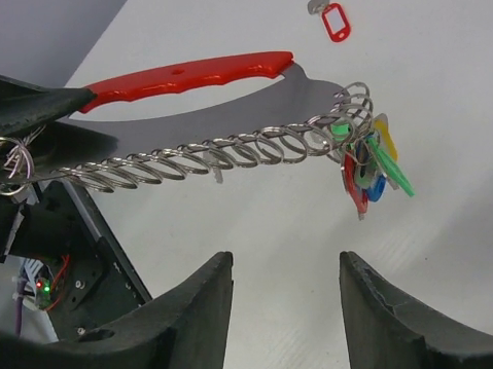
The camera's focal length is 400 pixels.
**If the red handle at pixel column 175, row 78 were reflected across the gripper in the camera view, which side of the gripper would it end up on, left or right?**
Right.

**Looking from the bottom of the picture upward, is the red-tagged key at pixel column 336, row 21 seen earlier than the green-tagged key at pixel column 390, row 170?**
No.

**Assuming identical actual sizes, which would cover fewer pixels: the red-tagged key at pixel column 336, row 21 or the red handle?**
The red-tagged key.

**Which side of the red handle do I put my fingers on to slide it closer to the gripper, left or right, in the camera view?**
Left.

**A caption banner slides in from one edge of the photo. From which edge, bottom or top, must it come to cover the red-tagged key at pixel column 336, row 21 before the red handle?**
Top.

**In a 180-degree rotated copy of this photo, is the gripper to the right of the red-tagged key at pixel column 336, row 21?**
Yes.

